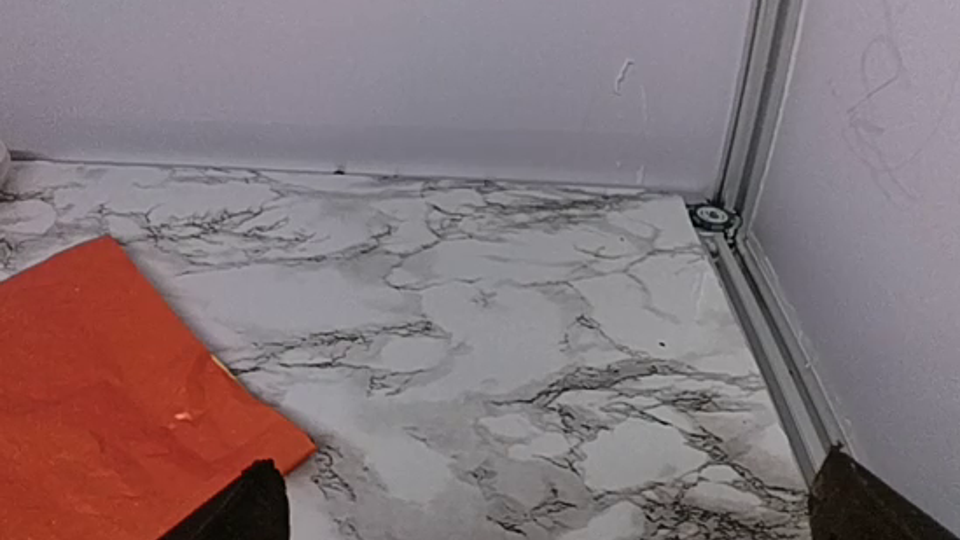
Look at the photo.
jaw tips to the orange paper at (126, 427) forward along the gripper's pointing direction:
91 mm.
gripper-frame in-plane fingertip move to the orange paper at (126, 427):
Left 194 mm / down 103 mm.
